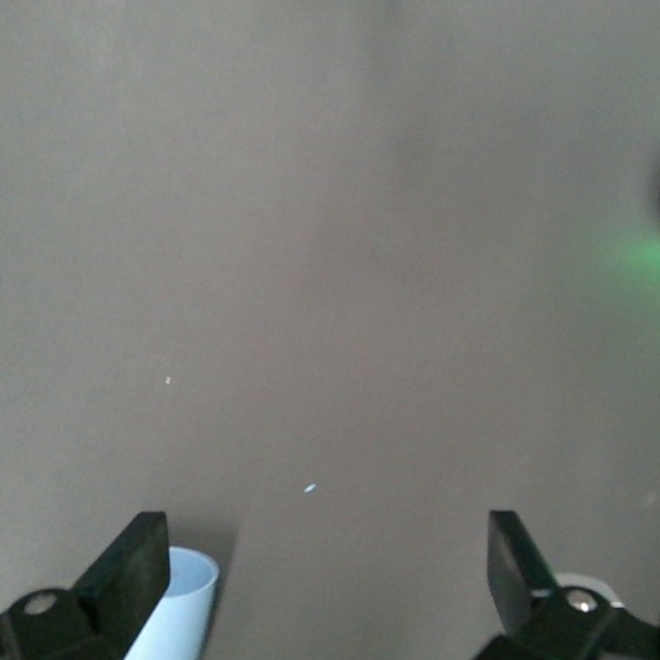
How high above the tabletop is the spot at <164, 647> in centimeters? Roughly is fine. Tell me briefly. Its height is 5 centimetres.
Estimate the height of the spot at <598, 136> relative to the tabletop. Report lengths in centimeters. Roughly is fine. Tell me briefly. It's 0 centimetres up.
